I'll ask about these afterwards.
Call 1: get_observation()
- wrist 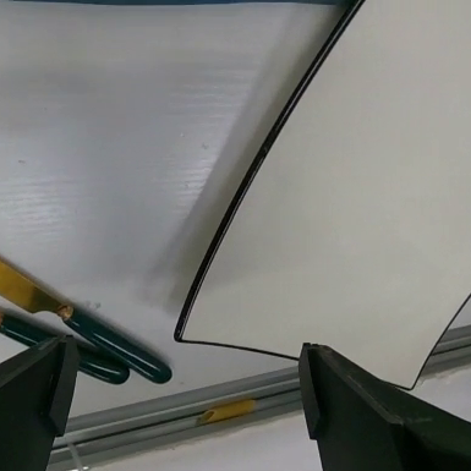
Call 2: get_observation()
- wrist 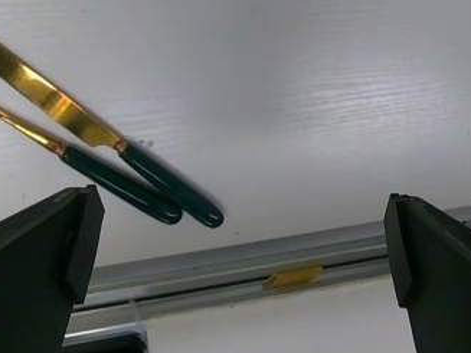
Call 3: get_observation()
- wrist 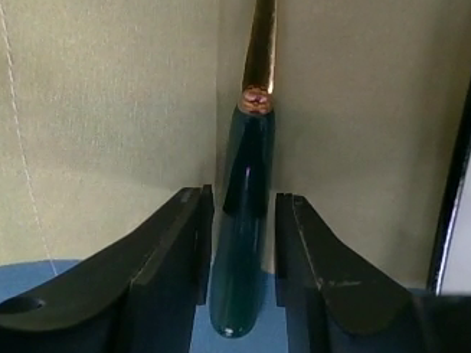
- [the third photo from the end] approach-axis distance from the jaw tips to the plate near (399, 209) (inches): 6
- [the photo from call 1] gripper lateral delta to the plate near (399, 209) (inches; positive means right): 5
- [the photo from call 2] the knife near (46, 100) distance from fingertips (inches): 8
